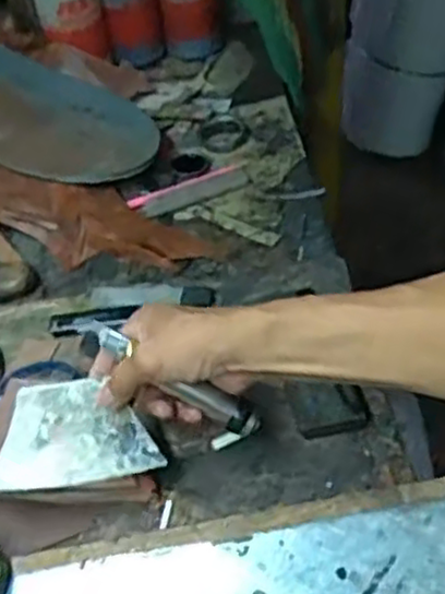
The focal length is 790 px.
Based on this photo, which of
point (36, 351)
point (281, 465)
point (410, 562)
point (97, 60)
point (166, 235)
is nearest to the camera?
point (410, 562)

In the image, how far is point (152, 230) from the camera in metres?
0.82

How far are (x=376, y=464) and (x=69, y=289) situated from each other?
0.36 m

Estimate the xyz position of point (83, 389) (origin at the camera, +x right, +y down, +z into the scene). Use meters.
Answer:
(-0.101, 0.067, 0.574)

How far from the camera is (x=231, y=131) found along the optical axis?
0.91 m

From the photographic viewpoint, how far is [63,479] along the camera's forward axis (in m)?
0.56

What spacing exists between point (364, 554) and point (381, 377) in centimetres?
12.4

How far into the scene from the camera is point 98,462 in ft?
1.85

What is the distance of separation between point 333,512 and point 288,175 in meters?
0.42

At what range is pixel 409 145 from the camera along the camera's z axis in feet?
7.24

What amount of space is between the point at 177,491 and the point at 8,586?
0.447 ft

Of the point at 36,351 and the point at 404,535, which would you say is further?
the point at 36,351

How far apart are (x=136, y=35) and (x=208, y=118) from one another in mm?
157

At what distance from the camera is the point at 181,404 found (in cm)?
56.4

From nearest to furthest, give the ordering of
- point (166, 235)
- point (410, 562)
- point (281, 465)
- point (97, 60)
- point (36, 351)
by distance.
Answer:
point (410, 562) < point (281, 465) < point (36, 351) < point (166, 235) < point (97, 60)

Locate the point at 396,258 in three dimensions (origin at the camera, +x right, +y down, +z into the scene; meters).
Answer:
(0.456, -0.101, 2.058)

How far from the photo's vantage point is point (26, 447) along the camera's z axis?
55.8 cm

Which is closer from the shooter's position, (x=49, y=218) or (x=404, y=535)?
(x=404, y=535)

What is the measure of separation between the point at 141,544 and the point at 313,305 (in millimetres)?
207

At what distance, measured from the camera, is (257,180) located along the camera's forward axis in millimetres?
854

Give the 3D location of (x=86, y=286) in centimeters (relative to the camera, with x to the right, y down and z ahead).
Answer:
(-13.3, -0.9, 78.4)

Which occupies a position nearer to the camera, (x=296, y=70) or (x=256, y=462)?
(x=256, y=462)

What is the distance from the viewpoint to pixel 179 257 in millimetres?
789
